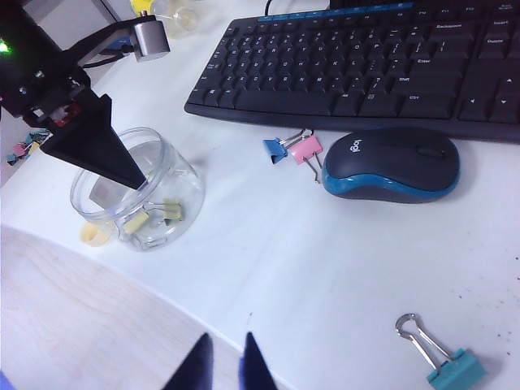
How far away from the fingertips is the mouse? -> 19.7 cm in a straight line.
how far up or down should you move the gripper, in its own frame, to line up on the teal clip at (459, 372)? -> You'd move 9.7 cm down.
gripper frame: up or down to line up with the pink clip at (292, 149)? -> Go down.
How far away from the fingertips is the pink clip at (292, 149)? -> 26.0 cm in a straight line.
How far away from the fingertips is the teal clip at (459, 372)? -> 15.5 cm in a straight line.
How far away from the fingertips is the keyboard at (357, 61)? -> 30.8 cm in a straight line.
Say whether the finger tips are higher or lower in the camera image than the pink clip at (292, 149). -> In the camera image, the finger tips appear lower than the pink clip at (292, 149).
